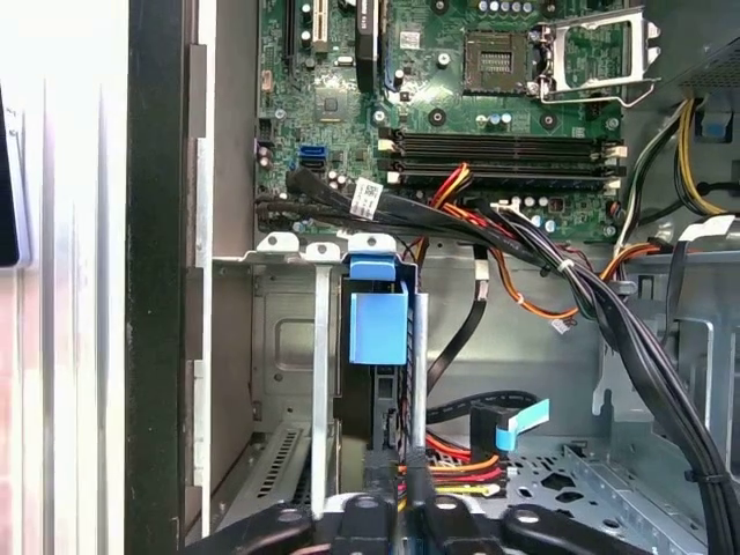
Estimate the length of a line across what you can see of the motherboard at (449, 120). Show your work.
Physical span ≈ 23.9 cm
Edges: (259, 120), (620, 120)
Apparent span = 620 - 259 = 361 px
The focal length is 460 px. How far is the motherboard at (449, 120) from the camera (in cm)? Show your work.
Depth = focal length * physical span / apparent span = 460 * 23.9 / 361 = 30.5 cm
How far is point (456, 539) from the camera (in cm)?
9.3
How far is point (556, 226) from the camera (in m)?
0.31
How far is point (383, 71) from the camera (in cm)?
28.1
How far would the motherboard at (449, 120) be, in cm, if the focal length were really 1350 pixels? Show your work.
Depth = focal length * physical span / apparent span = 1350 * 23.9 / 361 = 89.4 cm
